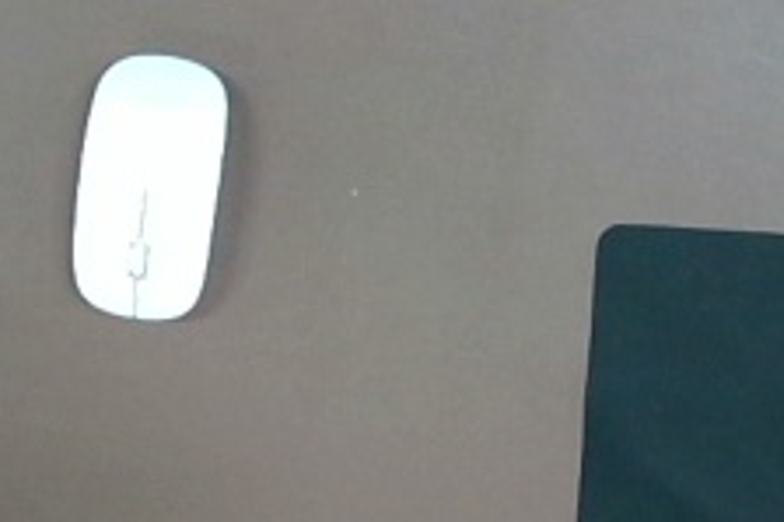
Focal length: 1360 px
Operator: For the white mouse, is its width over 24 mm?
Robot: yes
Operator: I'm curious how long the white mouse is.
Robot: 111 mm
